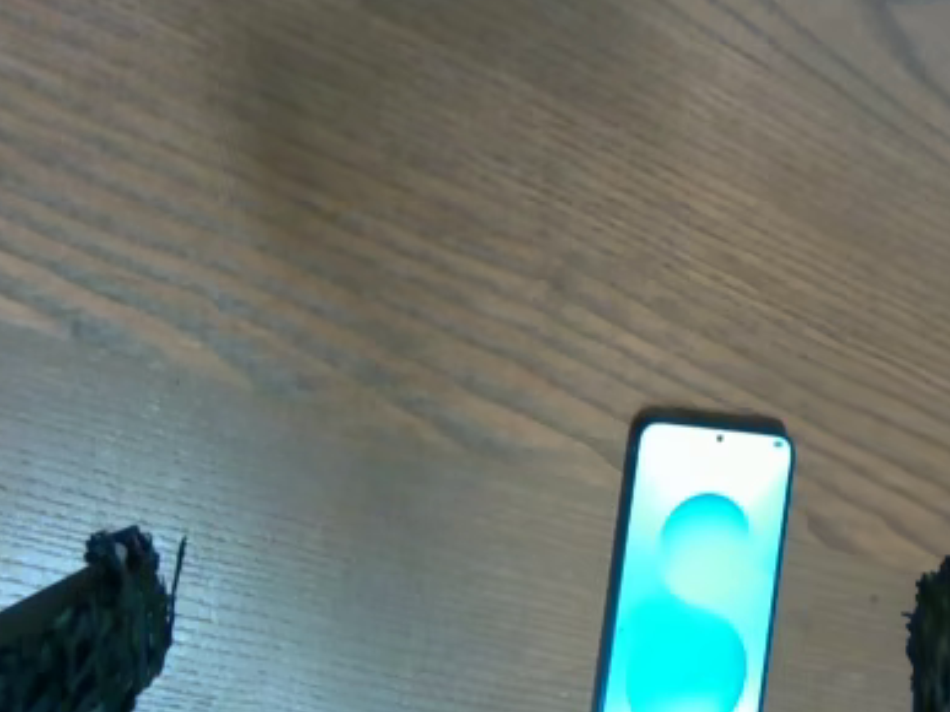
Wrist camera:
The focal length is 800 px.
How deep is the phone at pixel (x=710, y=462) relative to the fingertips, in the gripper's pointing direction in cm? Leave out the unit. 19.7
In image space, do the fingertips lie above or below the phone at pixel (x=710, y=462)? below
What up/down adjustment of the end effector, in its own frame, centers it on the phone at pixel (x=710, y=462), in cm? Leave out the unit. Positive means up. -11.9
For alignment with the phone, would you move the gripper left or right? right
